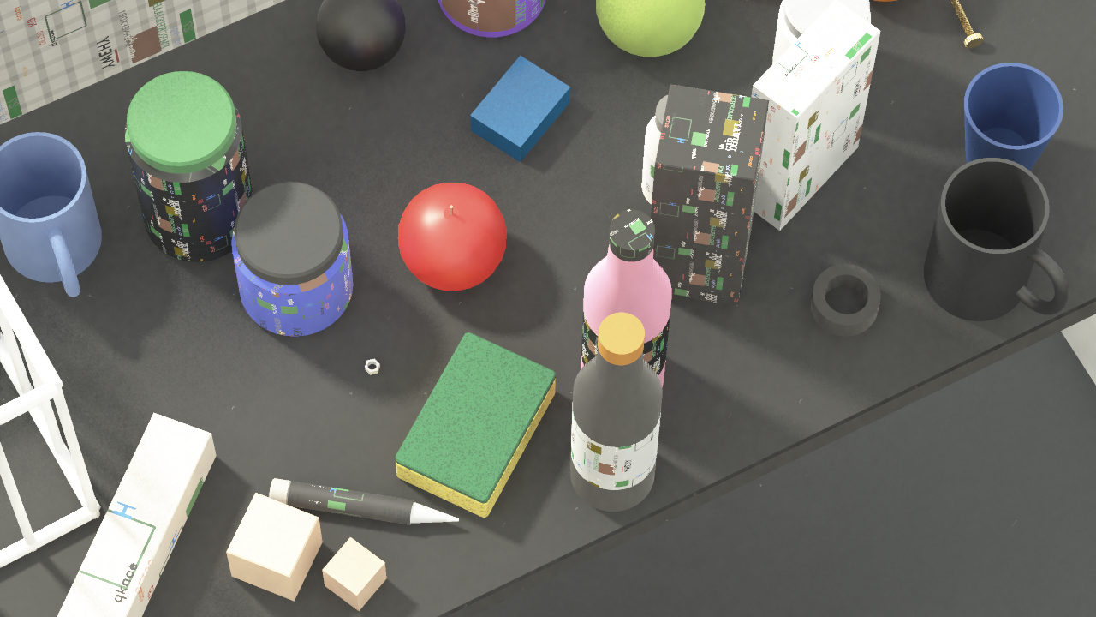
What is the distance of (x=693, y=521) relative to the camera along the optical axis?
321.9 cm

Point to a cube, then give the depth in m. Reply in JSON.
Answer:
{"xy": [274, 547], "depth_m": 2.240}

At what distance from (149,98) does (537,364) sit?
0.330m

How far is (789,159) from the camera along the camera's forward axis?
230.3 cm

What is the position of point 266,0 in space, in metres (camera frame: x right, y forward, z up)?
(-0.251, 2.915, 0.274)

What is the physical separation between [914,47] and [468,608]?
1.830 ft

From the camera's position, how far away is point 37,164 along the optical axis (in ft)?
7.747

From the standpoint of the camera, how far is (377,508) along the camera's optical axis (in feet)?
7.501

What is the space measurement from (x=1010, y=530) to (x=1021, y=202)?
936 mm

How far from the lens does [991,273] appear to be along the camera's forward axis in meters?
2.301

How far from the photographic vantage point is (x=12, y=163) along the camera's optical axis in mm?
2343

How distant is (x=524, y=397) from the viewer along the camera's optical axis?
7.567 feet

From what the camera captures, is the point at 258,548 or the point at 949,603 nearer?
the point at 258,548

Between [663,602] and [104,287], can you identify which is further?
[663,602]

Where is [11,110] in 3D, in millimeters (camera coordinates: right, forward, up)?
(-470, 2863, 173)

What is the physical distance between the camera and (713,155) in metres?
2.207

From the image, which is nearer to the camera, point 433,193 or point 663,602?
point 433,193

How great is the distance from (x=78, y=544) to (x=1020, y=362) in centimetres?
129.3
